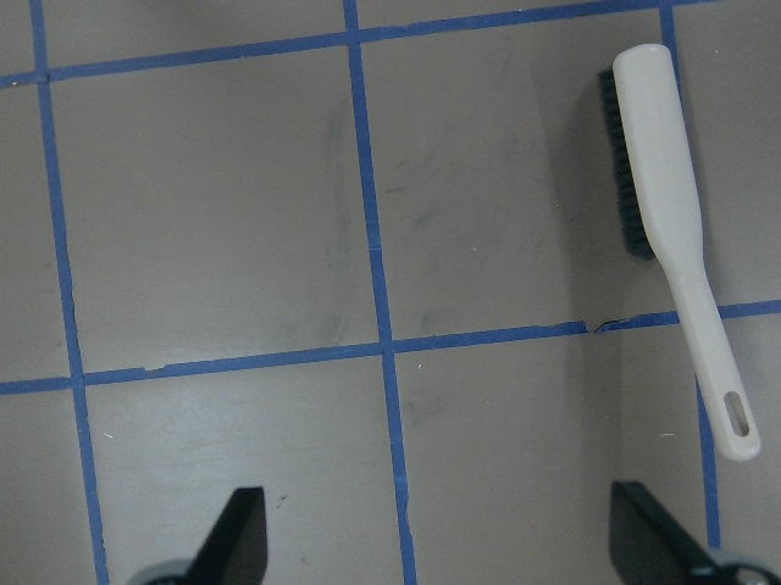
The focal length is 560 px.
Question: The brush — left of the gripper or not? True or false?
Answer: False

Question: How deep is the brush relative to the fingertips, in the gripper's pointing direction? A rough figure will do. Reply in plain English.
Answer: Around 23 cm forward.

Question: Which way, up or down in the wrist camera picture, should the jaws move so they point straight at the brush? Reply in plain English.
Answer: The answer is up.

